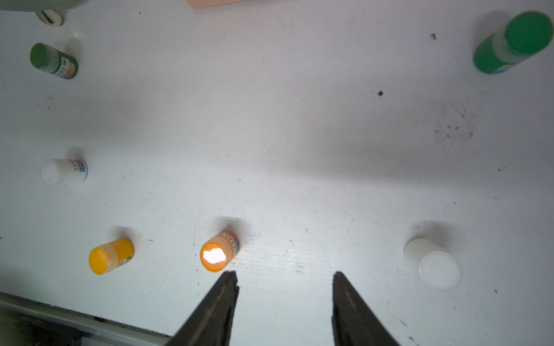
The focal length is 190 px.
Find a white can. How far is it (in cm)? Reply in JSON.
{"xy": [60, 171], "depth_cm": 25.9}
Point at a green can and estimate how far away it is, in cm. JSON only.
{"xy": [50, 60], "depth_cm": 26.3}
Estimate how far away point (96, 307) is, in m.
0.29
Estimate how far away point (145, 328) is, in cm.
26.9
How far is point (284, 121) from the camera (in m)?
0.23
